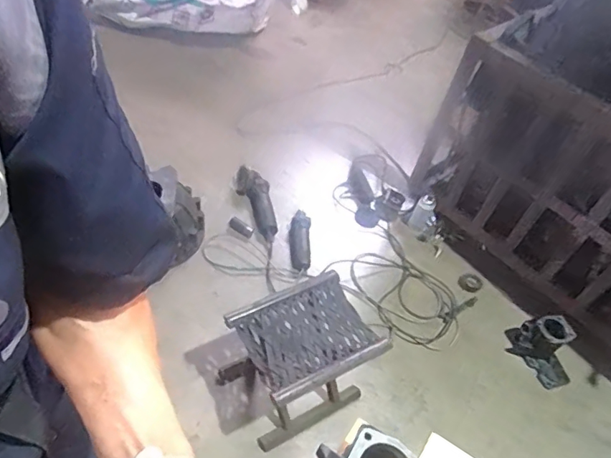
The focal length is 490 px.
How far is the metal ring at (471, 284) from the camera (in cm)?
168.9
